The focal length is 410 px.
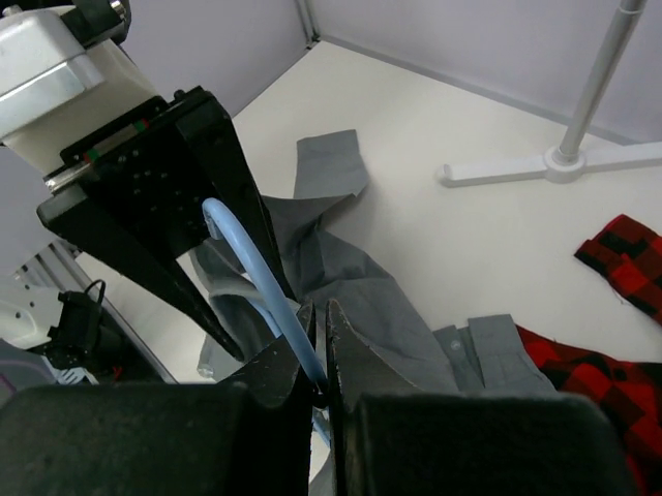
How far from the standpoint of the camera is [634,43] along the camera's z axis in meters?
0.546

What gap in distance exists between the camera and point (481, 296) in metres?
0.552

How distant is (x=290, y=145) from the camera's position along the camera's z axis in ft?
2.560

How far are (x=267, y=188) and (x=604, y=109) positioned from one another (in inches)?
22.48

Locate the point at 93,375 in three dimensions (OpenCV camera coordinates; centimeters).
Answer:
(-35.4, 18.6, 59.9)

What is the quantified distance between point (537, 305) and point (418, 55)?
0.555 meters

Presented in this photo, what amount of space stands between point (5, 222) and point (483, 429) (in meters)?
0.889

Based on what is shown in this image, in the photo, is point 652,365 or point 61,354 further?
point 61,354

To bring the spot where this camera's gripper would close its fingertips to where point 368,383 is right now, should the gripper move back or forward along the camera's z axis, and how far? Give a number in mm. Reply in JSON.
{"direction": "back", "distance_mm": 73}

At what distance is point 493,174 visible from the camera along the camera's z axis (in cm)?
62.5

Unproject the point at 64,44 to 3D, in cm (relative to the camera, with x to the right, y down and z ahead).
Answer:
(-8.3, -6.4, 12.5)

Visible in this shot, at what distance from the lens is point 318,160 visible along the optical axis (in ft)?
2.430

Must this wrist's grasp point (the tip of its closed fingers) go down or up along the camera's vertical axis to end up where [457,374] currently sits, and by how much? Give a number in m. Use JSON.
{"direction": "down", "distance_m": 0.132}

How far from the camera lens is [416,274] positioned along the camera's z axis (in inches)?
23.17

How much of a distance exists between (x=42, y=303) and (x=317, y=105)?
1.925 ft

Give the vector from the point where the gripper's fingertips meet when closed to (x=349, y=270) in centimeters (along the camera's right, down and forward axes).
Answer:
(3.0, 0.7, 44.3)

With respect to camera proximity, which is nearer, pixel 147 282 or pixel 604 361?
pixel 147 282

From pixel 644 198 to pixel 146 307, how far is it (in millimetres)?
774

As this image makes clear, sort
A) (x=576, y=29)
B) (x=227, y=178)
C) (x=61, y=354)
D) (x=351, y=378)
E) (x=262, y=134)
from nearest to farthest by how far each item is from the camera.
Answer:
(x=351, y=378), (x=227, y=178), (x=61, y=354), (x=576, y=29), (x=262, y=134)

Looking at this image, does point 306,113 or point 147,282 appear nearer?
point 147,282

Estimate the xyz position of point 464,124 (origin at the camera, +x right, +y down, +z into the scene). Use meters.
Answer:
(0.237, -0.225, 0.713)

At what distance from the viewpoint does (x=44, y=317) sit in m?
0.482

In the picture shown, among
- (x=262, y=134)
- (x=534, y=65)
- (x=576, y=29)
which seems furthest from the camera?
(x=262, y=134)

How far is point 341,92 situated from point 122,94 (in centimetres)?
71.5

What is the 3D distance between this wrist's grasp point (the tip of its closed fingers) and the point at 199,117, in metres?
0.100

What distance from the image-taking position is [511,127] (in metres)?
0.689

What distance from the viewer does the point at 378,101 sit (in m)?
0.789
